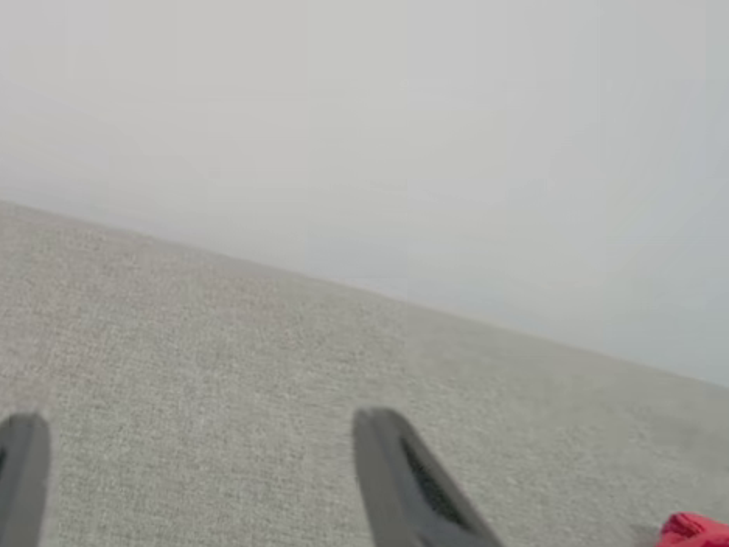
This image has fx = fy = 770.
| the spot at (484, 375) depth from viewpoint | 41 cm |
| the spot at (227, 502) depth from viewpoint | 26 cm |
| the spot at (529, 95) depth from viewpoint | 59 cm |
| the spot at (392, 440) depth from viewpoint | 10 cm |
| the spot at (313, 425) depth from viewpoint | 32 cm |
| the spot at (479, 151) depth from viewpoint | 60 cm |
